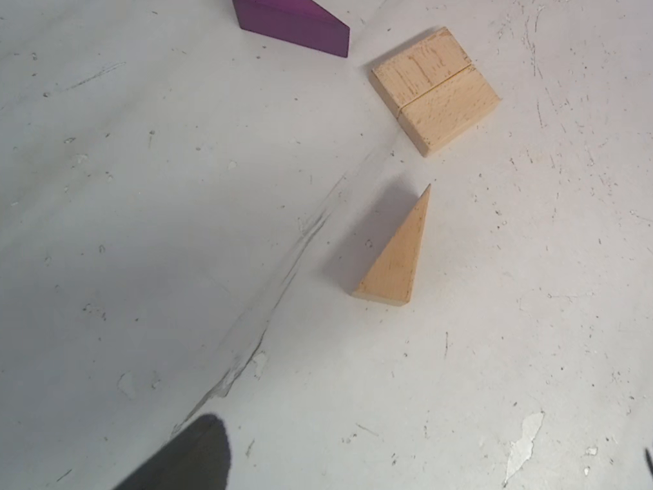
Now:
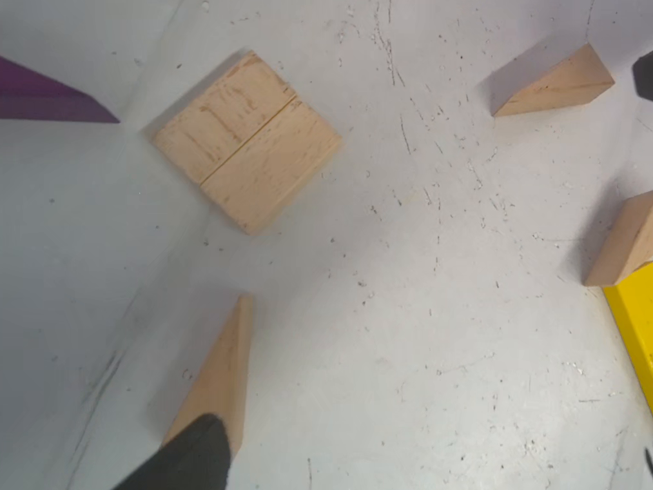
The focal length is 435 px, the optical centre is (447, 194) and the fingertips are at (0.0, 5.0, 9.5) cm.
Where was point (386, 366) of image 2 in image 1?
[510, 279]
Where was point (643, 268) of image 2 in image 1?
out of view
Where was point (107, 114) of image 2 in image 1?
[345, 47]
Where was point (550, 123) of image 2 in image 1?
[650, 131]
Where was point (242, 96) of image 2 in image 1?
[436, 55]
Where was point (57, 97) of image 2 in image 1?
[326, 25]
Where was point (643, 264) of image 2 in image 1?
out of view
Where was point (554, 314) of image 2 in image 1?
[643, 277]
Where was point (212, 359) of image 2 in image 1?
[397, 236]
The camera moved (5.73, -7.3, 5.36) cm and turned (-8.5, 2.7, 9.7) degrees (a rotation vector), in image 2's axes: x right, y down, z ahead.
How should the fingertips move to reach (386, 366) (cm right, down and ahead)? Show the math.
Same point in image 1: (510, 279)
Lens distortion: small
With the camera's turn undone = (510, 279) rotated by (8.5, -2.7, -9.7) degrees = (496, 204)
Disparity in y = 204 - 366 = -162 px
Pixels from centre = 204 - 194 = 10 px
Depth = (focal length × move down - pixels from centre × move ahead) / disparity = (435 × (-7.3) - 10 × 5.36) / (-162) = (-3175.5 - 53.6) / (-162) = -3229.1 / (-162) = 19.9 cm
Right of the camera ≈ -2.8 cm
Down from the camera ≈ 7.4 cm
Offset = (right, down, depth) - fingertips = (-2.8, 7.4, 19.9) - (0.0, 5.0, 9.5) = (-2.8, 2.4, 10.4) cm
Between the fingers? no
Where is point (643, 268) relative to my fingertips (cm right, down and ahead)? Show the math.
Same point in image 1: out of view, so can't triangulate
Depth by eye ≈ 23.6 cm
Right of the camera ≈ 10.6 cm
Down from the camera ≈ 3.7 cm
Offset = (right, down, depth) - fingertips = (10.6, 3.7, 23.6) - (0.0, 5.0, 9.5) = (10.6, -1.3, 14.1) cm
Between the fingers? no
